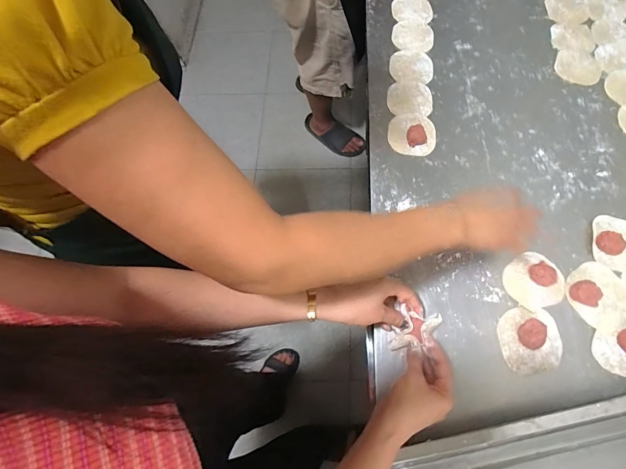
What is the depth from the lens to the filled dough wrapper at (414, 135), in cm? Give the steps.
Opposite edges: (387, 135), (436, 135)
Real size across the view ~ 8.3 cm
Size in pixels = 436 - 387 = 49 px
Focal length ~ 360 px
Depth = focal length * real size / size in pixels = 360 * 8.3 / 49 = 61.0 cm
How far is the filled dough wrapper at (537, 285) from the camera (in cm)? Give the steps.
Opposite edges: (501, 280), (564, 280)
Real size across the view ~ 8.9 cm
Size in pixels = 564 - 501 = 63 px
Depth = focal length * real size / size in pixels = 360 * 8.9 / 63 = 50.9 cm
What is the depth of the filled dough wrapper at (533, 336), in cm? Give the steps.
Opposite edges: (523, 307), (523, 375)
Real size across the view ~ 8.9 cm
Size in pixels = 375 - 307 = 68 px
Depth = focal length * real size / size in pixels = 360 * 8.9 / 68 = 47.1 cm
